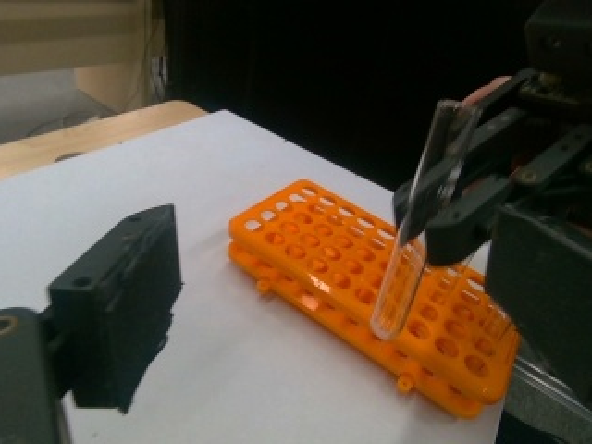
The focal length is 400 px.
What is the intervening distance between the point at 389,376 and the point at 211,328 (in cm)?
14.5

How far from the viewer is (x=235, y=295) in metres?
0.350

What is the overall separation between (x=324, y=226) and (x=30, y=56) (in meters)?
1.559

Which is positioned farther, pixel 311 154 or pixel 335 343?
pixel 311 154

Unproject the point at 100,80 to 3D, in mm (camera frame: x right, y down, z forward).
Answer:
(-964, -700, 1967)

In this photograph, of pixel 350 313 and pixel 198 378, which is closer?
pixel 198 378

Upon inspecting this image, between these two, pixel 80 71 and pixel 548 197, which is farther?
pixel 80 71

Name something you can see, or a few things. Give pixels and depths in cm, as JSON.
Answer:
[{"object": "orange rack", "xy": [317, 243], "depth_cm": 35.6}, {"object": "test tube", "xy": [422, 222], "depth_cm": 15.7}]

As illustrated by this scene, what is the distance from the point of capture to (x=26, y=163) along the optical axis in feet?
1.540

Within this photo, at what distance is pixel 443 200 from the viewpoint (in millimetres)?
155

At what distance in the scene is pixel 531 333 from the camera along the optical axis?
8.3 centimetres

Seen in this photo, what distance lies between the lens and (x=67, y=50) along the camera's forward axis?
1.516 m

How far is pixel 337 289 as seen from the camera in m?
0.309

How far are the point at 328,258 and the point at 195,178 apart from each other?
8.63 inches

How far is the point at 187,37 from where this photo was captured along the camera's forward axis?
1.372 metres

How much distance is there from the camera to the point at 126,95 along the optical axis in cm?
187.7

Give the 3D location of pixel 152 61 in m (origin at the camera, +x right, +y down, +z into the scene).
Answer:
(-0.614, -0.686, 1.709)

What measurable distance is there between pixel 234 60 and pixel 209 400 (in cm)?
136.6
